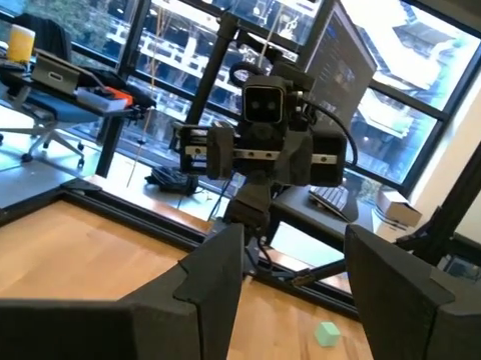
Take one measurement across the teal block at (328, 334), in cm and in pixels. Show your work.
Physical size ≈ 4.6 cm
Endpoints: (315, 334), (340, 334)
Size in the image = 340 - 315 = 25 px
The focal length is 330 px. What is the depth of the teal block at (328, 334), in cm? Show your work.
Depth = focal length · physical size / size in the image = 330 · 4.6 / 25 = 60.7 cm
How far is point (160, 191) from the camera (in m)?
2.976
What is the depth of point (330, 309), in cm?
70.6
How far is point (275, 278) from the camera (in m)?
0.697
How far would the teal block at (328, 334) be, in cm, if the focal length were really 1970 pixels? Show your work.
Depth = focal length · physical size / size in the image = 1970 · 4.6 / 25 = 362.5 cm
